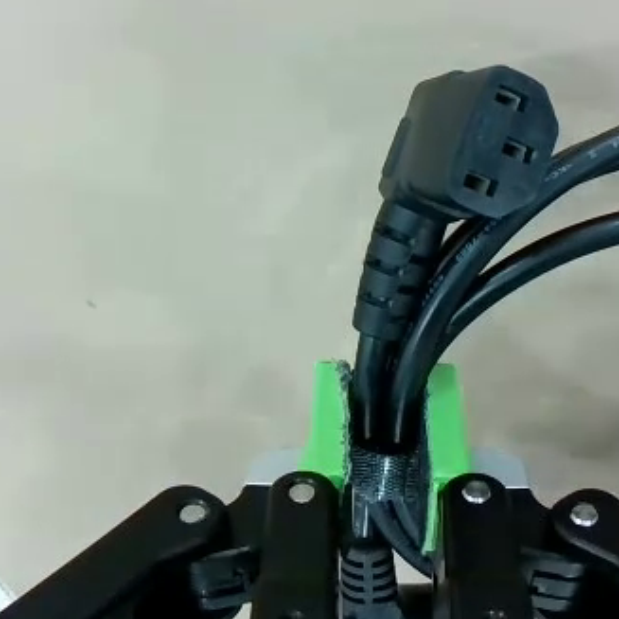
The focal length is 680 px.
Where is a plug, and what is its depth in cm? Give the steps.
Position in the image: (477, 133)
Opposite edges: (444, 221), (503, 67)
Span in pixels = sqrt((503 - 444)^2 + (221 - 67)^2) = 165 px
Physical span: about 2.8 cm
Distance = focal length * physical span / span in pixels = 680 * 2.8 / 165 = 11.5 cm
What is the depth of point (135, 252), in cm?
21.1
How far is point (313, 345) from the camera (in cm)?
20.7
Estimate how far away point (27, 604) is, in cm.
7.2
